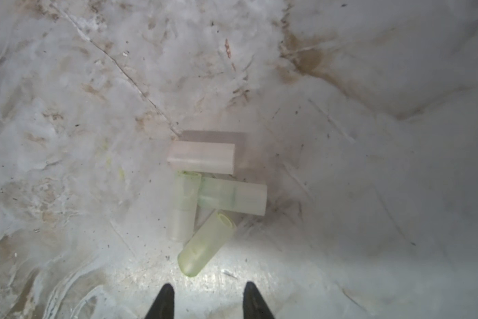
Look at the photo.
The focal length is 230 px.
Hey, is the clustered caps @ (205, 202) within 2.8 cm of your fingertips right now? No
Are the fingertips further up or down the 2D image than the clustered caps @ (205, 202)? Down
